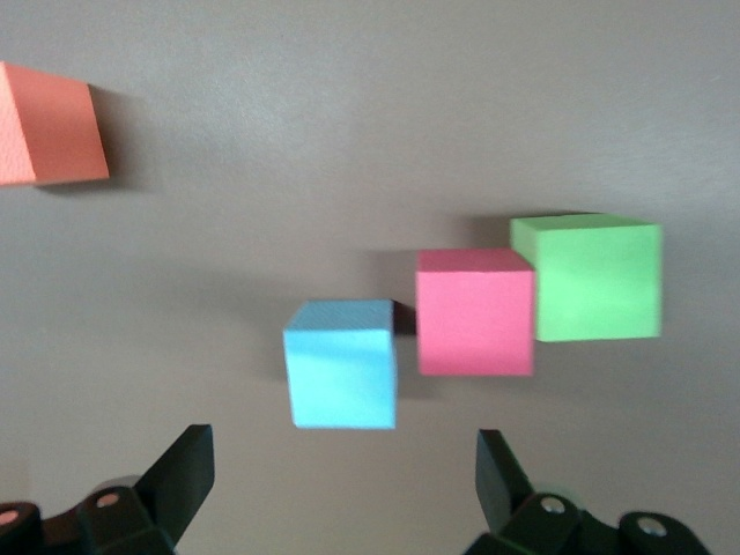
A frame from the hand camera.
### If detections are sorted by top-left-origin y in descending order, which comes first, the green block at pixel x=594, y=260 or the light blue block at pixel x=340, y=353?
The light blue block.

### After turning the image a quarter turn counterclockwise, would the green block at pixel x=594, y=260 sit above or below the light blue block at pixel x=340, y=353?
Above.

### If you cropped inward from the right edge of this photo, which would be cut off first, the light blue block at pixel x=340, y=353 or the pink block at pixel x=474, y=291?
The pink block.

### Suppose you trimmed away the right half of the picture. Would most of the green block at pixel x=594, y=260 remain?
No.

